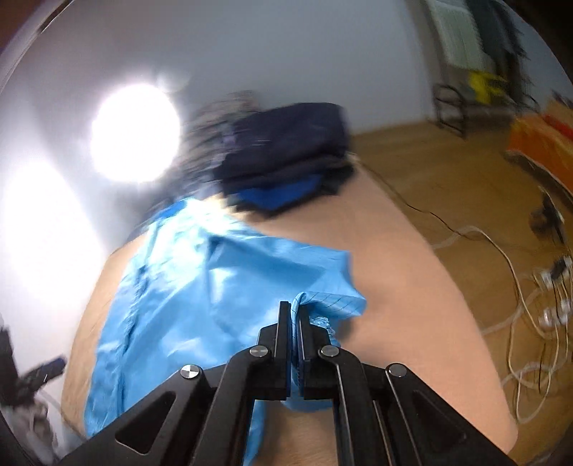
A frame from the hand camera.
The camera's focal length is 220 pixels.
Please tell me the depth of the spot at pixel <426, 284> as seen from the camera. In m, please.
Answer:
~0.217 m
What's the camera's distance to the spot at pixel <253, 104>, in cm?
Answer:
~101.8 cm
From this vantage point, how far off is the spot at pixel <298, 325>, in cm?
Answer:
~10.3 cm
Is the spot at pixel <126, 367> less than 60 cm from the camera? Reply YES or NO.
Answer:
YES
